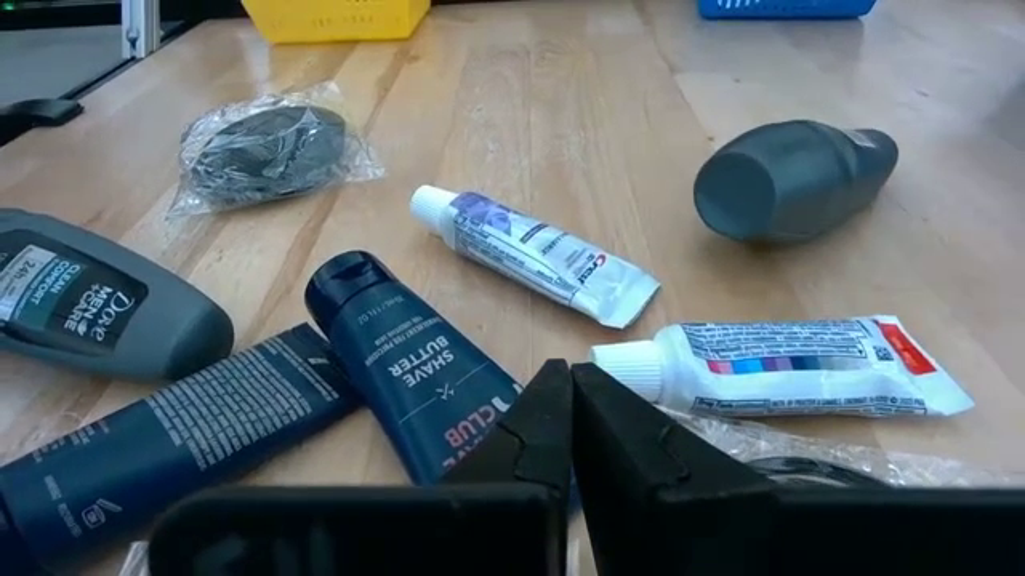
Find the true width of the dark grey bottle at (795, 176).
1.7 in
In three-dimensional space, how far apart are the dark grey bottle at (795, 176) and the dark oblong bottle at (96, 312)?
9.0 in
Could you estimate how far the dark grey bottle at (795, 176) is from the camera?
6.9 in
